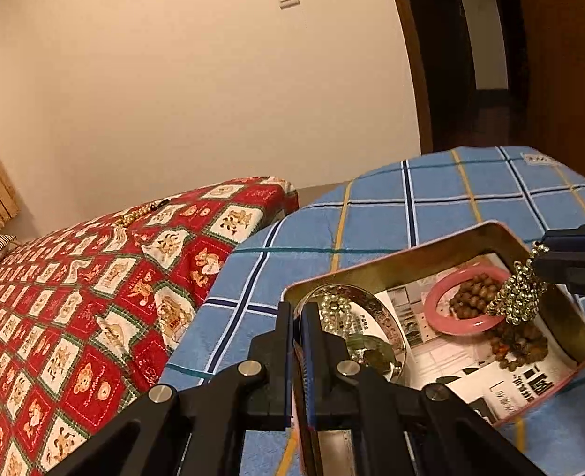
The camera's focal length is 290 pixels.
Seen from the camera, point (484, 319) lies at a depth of 0.16 metres.
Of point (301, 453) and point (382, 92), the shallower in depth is point (301, 453).
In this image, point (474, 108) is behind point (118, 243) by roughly 1.88 metres.
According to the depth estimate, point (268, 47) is 1.05 metres from the camera.
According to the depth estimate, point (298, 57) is 1.06 metres from the camera.
